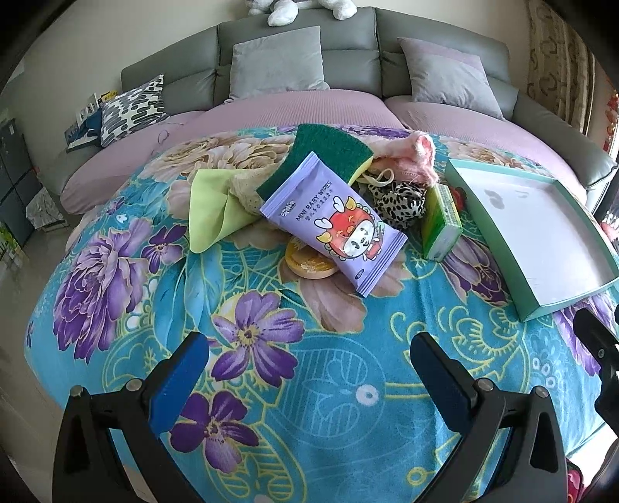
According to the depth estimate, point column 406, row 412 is 4.7 in from the camera.
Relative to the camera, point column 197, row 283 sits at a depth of 7.8 in.
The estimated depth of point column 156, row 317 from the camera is 6.9 in.
